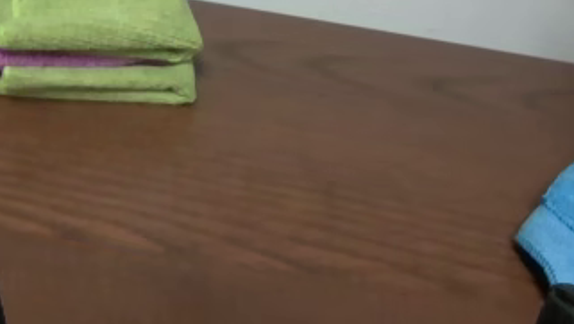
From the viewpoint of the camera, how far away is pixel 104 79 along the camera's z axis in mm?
407

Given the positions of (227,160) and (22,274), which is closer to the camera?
(22,274)

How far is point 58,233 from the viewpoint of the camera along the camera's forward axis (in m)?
0.323

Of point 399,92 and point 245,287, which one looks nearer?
point 245,287

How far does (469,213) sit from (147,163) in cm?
21.8

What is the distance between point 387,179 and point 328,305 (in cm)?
12.6

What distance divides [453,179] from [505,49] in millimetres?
300

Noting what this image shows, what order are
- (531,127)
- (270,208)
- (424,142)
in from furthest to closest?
(531,127)
(424,142)
(270,208)

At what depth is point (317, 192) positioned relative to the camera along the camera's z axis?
0.391 m

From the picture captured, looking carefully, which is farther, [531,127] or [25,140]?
[531,127]

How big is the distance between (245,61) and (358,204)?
0.627ft

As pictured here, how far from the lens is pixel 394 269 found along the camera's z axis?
0.348 m

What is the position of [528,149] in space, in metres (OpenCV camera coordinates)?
(0.196, -0.011, 0.481)

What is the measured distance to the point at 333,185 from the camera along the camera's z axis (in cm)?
39.9

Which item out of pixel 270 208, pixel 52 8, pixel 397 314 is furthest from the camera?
pixel 52 8

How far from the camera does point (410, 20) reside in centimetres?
64.0

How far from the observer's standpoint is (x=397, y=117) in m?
0.487

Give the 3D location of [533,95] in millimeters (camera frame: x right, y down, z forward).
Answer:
(237, -65, 563)

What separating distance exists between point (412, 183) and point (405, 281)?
9.5cm

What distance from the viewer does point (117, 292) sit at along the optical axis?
11.79 inches

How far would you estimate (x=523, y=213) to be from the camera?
41.2cm

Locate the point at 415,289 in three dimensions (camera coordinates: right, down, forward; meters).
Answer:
(0.072, 0.071, 0.339)

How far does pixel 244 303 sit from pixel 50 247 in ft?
0.355
